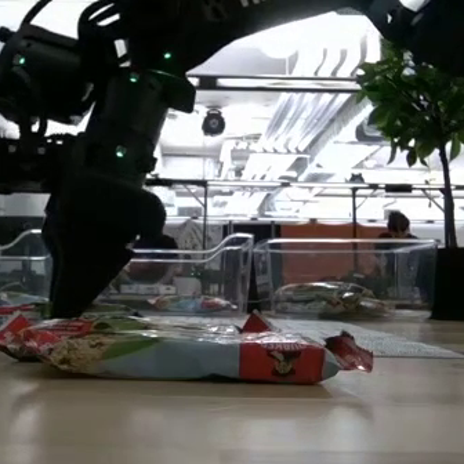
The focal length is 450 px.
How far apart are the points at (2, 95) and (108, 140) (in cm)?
9.7
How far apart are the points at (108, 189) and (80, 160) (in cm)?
7.3
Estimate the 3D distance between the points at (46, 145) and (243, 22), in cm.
19.3
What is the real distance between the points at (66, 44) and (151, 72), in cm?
7.5
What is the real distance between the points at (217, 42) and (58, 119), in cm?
14.6
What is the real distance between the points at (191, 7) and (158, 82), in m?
0.062
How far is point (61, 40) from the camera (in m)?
0.358
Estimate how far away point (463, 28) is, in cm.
35.1
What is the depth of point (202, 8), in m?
0.344
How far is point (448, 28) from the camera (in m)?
0.360
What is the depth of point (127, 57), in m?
0.402
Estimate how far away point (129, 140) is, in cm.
33.3
